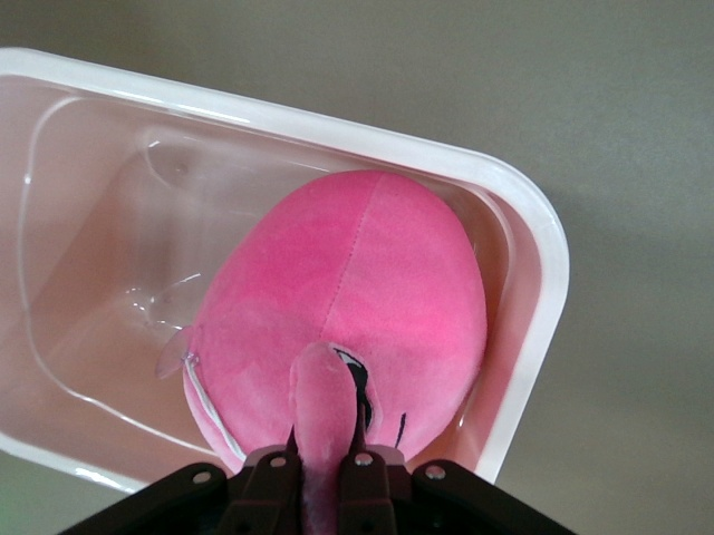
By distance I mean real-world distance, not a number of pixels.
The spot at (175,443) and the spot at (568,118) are 354 millimetres apart.
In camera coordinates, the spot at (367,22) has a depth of 305 millimetres.
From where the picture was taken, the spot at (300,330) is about 170 millimetres away.
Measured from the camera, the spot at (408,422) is 178 millimetres away.
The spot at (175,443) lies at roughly 292 millimetres from the camera.
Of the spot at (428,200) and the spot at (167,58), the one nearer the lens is the spot at (428,200).
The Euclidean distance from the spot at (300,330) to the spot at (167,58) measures 278 millimetres.
